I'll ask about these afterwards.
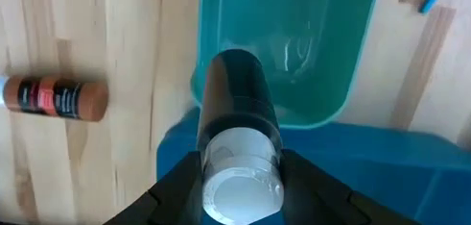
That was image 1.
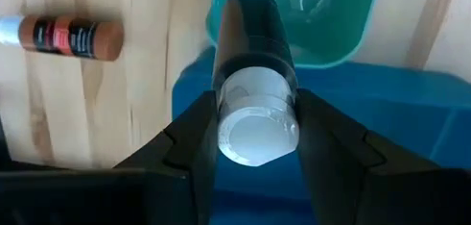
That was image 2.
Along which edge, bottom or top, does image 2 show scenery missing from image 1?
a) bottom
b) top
a
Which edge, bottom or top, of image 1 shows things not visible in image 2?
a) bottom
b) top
b
